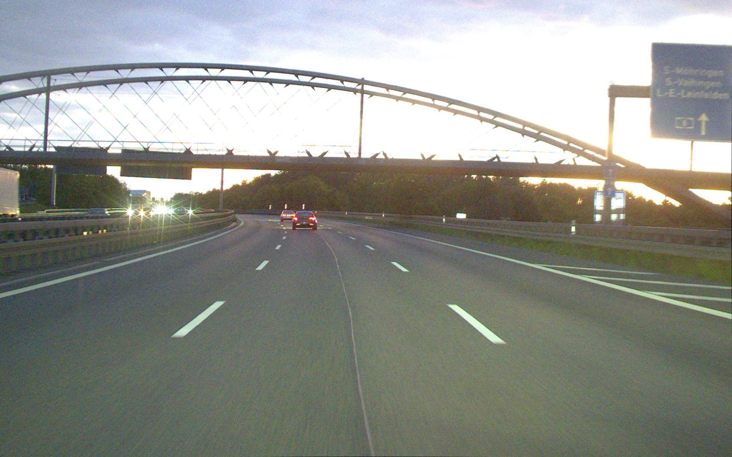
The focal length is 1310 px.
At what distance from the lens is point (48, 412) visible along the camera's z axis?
32.2 ft

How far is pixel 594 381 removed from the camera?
38.4ft

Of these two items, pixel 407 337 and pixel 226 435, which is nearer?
pixel 226 435

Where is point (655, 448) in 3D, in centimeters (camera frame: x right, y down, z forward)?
(188, 144, 841)

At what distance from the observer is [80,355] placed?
1352cm

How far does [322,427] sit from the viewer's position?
9146mm

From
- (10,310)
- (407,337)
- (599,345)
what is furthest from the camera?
(10,310)

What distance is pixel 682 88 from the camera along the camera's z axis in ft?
208

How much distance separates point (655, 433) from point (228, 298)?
13848 mm

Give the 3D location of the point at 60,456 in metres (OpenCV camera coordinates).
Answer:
(-1.86, 1.42, 8.04)

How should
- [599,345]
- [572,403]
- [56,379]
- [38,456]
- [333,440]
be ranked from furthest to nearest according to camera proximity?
[599,345], [56,379], [572,403], [333,440], [38,456]

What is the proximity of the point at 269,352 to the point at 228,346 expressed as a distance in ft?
1.97

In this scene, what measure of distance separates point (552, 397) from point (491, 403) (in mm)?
638

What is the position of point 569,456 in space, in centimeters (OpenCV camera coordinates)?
(127, 143, 809)

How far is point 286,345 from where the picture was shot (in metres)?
14.6

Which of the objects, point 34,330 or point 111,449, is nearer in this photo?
point 111,449

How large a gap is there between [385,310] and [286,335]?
3979 mm

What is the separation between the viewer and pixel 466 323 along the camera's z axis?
17.4 meters

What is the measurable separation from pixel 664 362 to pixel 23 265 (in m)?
22.9

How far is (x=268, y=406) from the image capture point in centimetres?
1015

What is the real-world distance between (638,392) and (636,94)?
179ft

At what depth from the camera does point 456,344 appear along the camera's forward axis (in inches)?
585

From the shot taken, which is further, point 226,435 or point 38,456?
point 226,435
